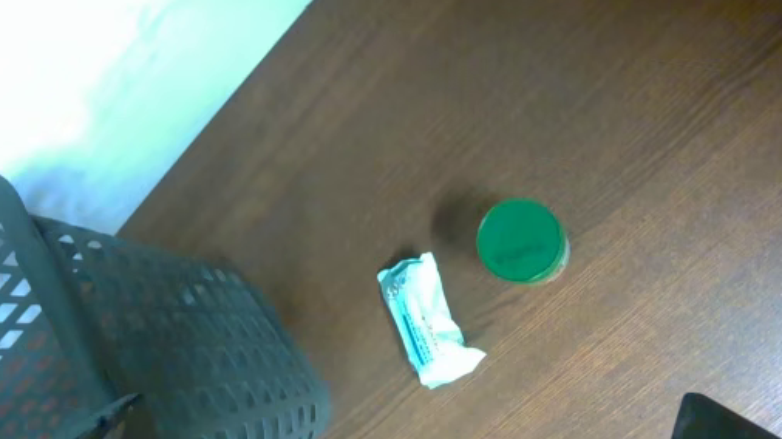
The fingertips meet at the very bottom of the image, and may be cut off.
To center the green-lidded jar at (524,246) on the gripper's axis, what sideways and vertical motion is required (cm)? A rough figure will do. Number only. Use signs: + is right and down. 8, 10
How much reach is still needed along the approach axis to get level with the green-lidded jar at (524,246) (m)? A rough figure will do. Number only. 0.28
